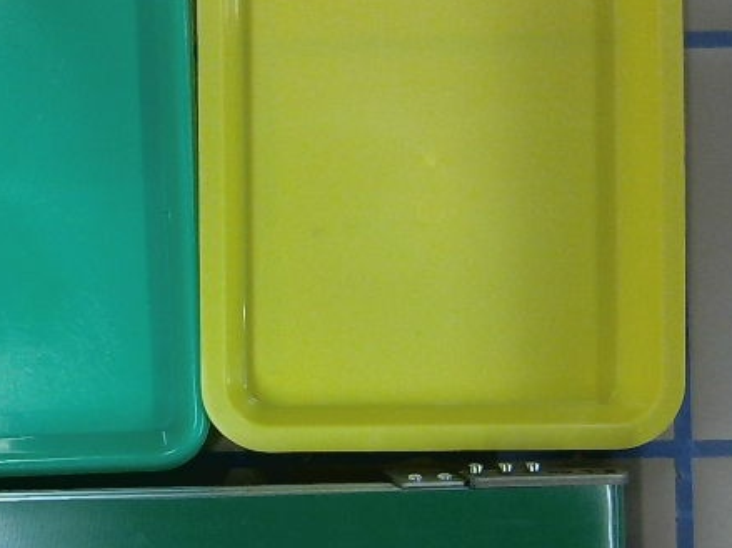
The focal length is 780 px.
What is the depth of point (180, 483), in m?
0.454
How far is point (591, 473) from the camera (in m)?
0.387
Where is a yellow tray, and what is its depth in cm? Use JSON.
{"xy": [442, 257], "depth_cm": 44.9}
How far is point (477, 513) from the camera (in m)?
0.384
